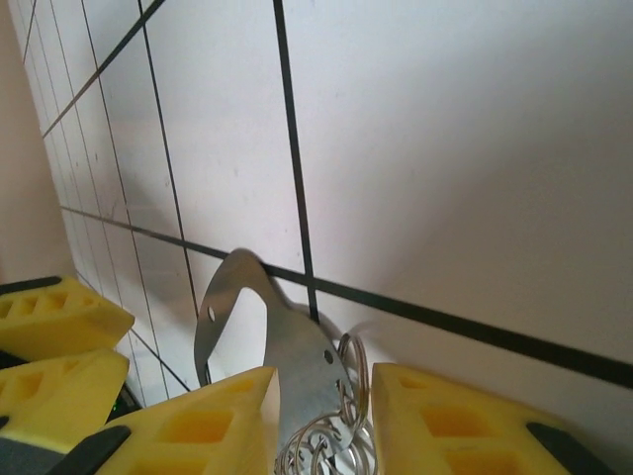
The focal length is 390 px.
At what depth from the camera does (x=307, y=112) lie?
0.319ft

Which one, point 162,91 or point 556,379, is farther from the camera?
point 162,91

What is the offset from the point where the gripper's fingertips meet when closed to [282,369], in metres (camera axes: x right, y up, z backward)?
(-0.014, -0.009, -0.039)

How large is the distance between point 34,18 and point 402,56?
0.465m

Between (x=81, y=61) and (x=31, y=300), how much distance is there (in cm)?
18.7

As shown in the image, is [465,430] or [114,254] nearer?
[465,430]

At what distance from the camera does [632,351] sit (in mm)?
55

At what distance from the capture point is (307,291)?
4.52 inches

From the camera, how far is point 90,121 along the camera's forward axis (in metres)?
0.292

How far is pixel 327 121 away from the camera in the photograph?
92 mm

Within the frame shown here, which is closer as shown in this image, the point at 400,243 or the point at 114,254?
the point at 400,243

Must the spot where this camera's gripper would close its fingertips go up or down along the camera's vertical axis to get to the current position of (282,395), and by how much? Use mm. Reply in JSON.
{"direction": "down", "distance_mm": 20}

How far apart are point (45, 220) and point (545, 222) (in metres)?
0.731

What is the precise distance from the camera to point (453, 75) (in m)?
0.066

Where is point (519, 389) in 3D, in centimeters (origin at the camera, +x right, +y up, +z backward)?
(3.6, -2.6, -6.9)

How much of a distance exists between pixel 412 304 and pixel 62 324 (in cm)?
15.1

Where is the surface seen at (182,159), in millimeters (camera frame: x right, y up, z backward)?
(-58, 35, -168)

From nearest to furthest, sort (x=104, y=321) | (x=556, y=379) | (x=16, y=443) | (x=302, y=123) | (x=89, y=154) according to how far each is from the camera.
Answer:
(x=556, y=379), (x=302, y=123), (x=16, y=443), (x=104, y=321), (x=89, y=154)

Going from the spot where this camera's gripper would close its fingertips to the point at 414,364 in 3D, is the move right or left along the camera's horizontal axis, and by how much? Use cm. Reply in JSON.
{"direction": "right", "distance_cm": 2.0}

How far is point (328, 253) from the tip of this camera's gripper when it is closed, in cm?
3.3

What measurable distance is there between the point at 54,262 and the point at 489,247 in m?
0.727

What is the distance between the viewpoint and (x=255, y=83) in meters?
0.112

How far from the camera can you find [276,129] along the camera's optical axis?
0.109m

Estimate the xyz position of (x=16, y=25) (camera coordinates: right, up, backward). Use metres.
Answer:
(-0.388, 0.279, -0.502)

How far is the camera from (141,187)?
22.5cm

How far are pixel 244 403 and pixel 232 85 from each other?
0.094m

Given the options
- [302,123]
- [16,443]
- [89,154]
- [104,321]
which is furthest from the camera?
[89,154]
